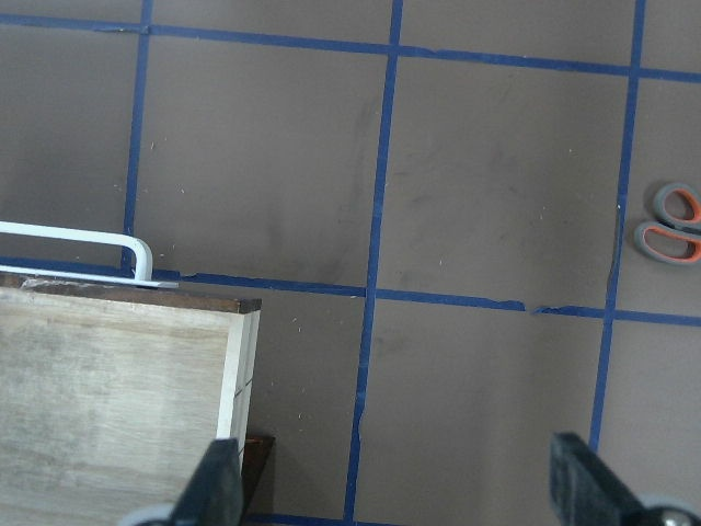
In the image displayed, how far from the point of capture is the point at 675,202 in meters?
0.499

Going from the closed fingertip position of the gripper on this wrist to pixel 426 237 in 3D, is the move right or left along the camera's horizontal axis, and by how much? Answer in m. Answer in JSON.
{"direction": "right", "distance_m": 0.061}

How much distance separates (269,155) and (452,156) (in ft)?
0.587

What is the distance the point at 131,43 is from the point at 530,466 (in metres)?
0.575

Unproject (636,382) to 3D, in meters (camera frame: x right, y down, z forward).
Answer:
(0.285, 0.118, 0.508)

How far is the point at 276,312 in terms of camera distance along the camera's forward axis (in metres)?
0.506

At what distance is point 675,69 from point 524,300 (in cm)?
26.8

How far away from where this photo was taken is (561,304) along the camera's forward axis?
504 mm

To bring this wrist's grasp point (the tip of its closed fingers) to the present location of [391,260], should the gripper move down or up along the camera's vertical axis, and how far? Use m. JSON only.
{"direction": "up", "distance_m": 0.062}

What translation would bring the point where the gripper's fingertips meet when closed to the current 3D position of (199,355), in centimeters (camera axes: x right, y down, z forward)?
(-12.8, 1.1, 22.7)

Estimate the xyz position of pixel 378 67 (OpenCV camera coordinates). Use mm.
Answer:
(26, -191, 493)

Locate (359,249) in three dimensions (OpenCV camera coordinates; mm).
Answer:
(8, -15, 502)

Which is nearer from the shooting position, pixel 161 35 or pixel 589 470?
pixel 589 470

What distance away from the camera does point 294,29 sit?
491mm

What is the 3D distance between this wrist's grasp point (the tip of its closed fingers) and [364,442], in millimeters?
372

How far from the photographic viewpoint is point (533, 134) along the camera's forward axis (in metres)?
0.496

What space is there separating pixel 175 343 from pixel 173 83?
26.2 centimetres

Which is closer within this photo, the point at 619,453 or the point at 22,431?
the point at 22,431

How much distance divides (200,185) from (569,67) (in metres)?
0.377

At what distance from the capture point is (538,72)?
49.2 cm

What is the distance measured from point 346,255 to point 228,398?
20.5 centimetres

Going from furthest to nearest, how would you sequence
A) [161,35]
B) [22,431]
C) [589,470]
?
[161,35] → [22,431] → [589,470]

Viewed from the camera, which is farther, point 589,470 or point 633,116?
point 633,116

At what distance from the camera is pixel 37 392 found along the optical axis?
38.6cm

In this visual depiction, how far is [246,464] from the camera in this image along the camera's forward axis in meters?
0.447

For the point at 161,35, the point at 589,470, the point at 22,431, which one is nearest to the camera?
the point at 589,470

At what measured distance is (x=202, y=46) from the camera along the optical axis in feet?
1.616
